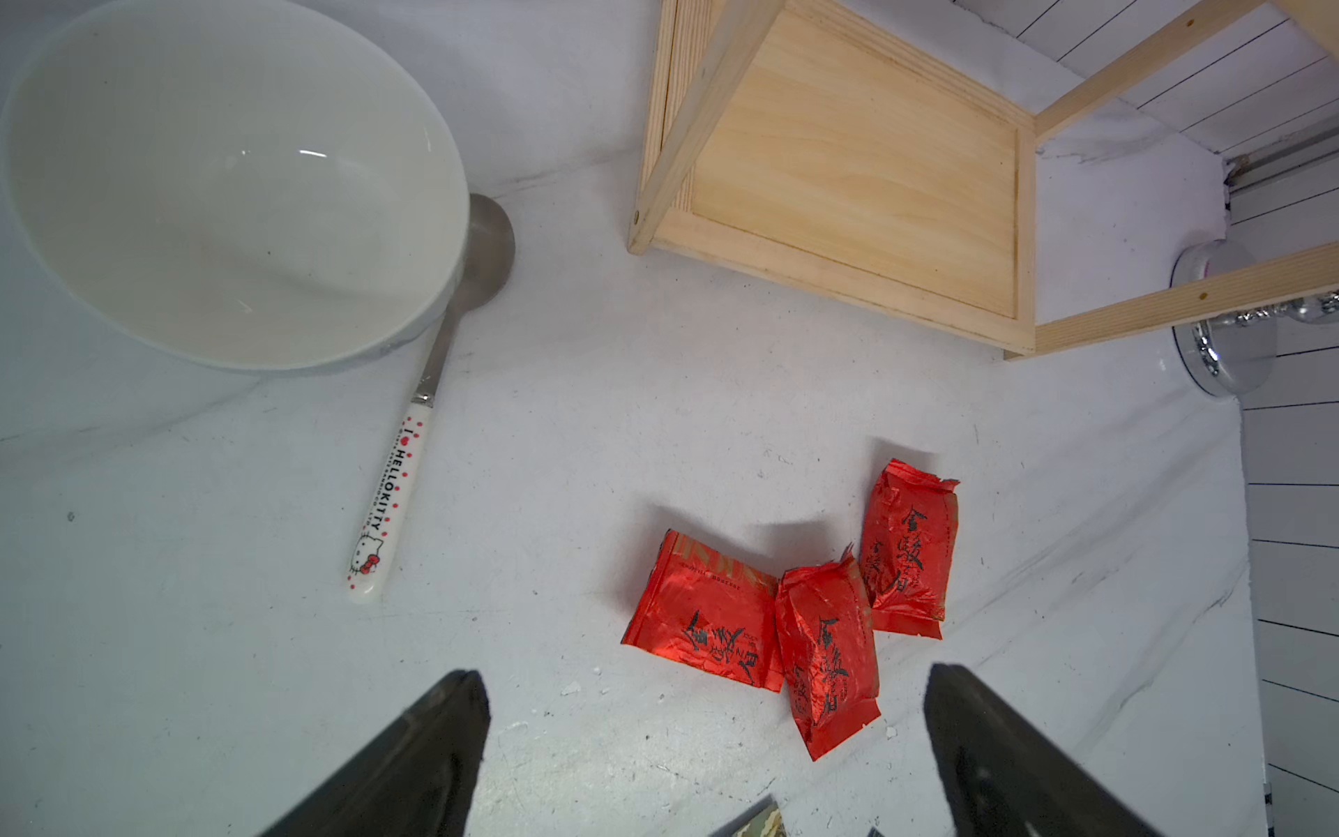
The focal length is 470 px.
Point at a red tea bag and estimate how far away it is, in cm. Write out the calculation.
Location: (825, 632)
Edges: (783, 663), (873, 645)
Size in the image = √((873 - 783)² + (663 - 645)²) = 92 px
True size ≈ 5.1 cm
Depth = focal length · true size / size in the image = 470 · 5.1 / 92 = 26.1 cm
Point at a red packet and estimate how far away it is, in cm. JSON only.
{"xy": [704, 620], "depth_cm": 23.6}
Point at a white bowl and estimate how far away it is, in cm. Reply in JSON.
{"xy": [234, 176], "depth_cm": 18.6}
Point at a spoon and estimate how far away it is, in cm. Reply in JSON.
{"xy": [490, 251], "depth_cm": 22.0}
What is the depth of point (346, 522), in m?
0.204
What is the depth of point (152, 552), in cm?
18.0
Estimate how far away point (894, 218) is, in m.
0.306
